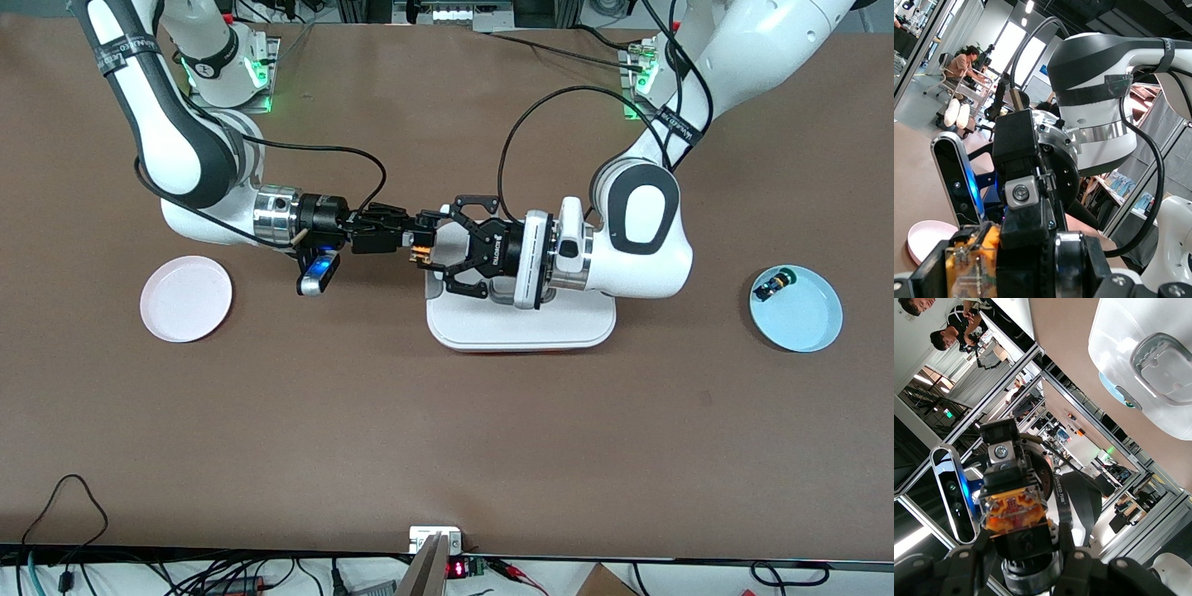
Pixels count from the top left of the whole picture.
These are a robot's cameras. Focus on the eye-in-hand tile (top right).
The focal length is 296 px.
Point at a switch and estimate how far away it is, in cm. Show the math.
Pixel: (973, 277)
Opposite edges: (945, 268), (995, 270)
Span in the image = sqrt((995 - 945)**2 + (270 - 268)**2) = 50 px
Physical span ~ 2.3 cm
Distance = focal length * physical span / span in the image = 296 * 2.3 / 50 = 13.6 cm
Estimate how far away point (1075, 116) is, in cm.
41.8
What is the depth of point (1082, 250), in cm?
13.5
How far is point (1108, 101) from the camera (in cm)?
41.0
